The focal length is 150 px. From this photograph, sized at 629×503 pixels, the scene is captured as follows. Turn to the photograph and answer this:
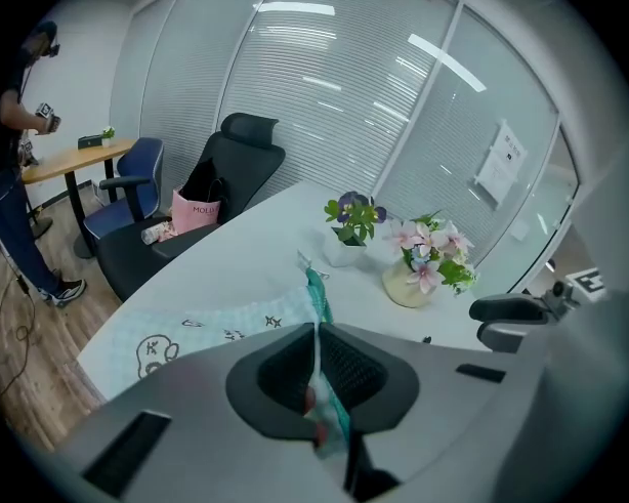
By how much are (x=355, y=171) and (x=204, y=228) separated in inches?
30.71

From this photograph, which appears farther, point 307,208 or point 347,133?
point 347,133

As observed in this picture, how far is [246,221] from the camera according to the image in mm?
344

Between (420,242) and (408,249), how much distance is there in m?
0.03

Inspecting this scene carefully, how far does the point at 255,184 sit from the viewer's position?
651 mm

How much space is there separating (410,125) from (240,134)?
2.951 ft

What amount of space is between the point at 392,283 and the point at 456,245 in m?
0.15

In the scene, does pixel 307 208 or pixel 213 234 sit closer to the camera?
pixel 213 234

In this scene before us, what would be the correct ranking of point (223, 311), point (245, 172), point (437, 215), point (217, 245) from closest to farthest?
point (223, 311)
point (217, 245)
point (245, 172)
point (437, 215)

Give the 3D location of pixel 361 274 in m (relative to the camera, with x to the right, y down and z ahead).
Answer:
(0.109, 0.053, 0.350)

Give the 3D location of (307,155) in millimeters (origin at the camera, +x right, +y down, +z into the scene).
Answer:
(-38, -541, 781)

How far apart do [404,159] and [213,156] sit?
1033mm

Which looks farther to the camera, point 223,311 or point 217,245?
point 217,245

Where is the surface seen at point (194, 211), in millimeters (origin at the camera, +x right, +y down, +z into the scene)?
(-473, -156, 507)

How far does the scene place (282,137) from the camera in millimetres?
744

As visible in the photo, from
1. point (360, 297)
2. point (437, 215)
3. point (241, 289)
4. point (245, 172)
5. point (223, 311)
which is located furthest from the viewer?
point (437, 215)

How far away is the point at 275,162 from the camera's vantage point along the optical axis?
0.65 metres

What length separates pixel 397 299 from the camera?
12.02 inches

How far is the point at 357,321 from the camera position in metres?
0.24

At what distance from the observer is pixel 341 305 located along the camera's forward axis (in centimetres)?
25.8

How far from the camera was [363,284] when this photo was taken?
0.32 metres

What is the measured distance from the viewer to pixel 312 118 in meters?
0.67

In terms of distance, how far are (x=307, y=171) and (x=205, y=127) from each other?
2.610ft
